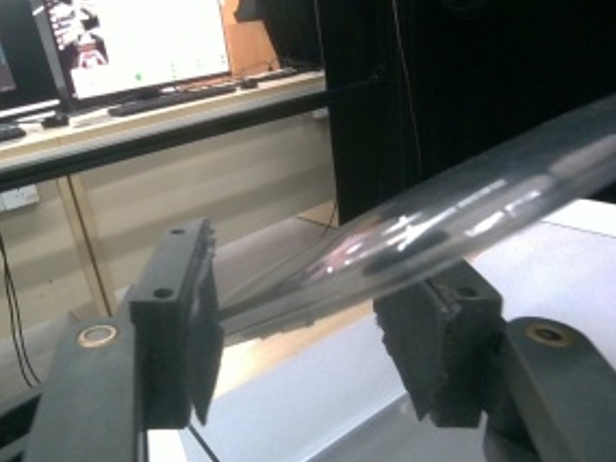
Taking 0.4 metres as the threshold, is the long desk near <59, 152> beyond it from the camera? yes
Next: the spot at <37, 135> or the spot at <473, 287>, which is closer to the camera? spot at <473, 287>
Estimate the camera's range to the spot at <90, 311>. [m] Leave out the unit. 1.33
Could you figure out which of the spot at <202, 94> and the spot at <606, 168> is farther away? spot at <202, 94>
